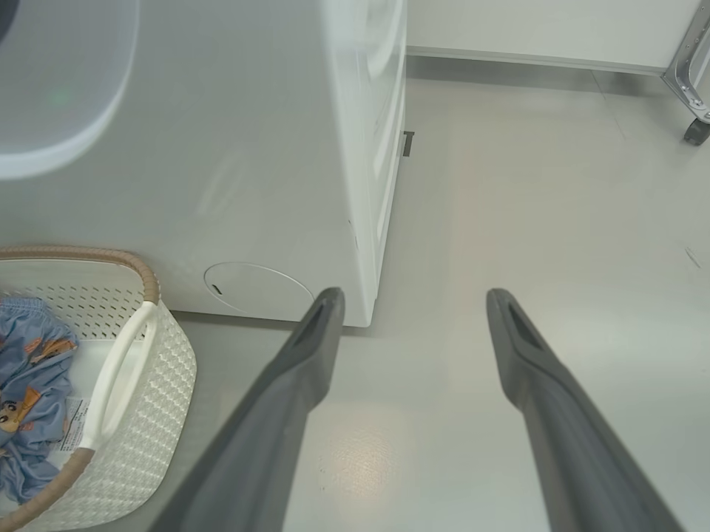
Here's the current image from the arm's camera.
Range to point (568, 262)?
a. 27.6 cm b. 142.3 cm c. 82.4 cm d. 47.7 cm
d

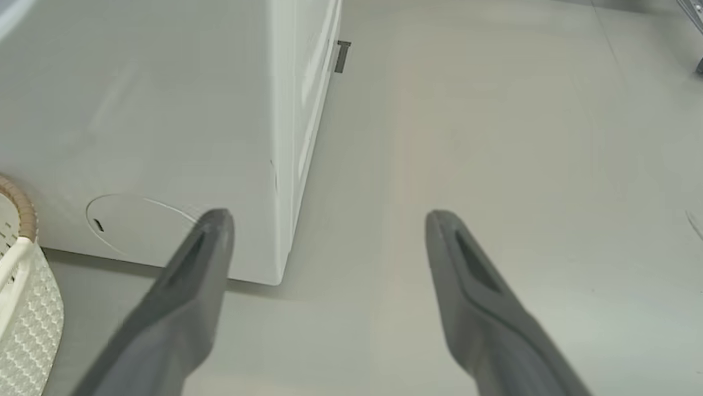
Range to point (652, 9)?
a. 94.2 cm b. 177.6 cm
a

